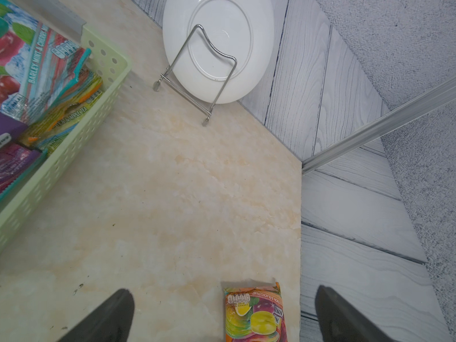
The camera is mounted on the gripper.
In the image from the wrist camera, what shift lines the gripper up on the basket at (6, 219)? [centimetres] A rough figure will do.
16 left and 0 up
Tell me the along-axis distance from the gripper's tips to the basket. [centimetres] A rough figure will do.
5
